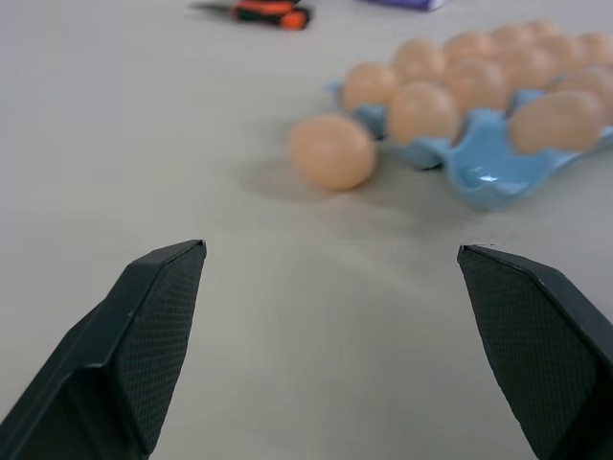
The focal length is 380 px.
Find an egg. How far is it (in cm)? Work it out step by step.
Pixel: (424, 110)
Edge pixels: (387, 115), (457, 109)
Span in the image = √((457 − 387)² + (115 − 109)²) = 70 px
True span ≈ 3.9 cm
Distance = focal length × true span / span in the image = 380 × 3.9 / 70 = 21.2 cm
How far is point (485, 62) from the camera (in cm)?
23.0
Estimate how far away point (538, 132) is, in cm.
20.3
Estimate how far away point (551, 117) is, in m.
0.201
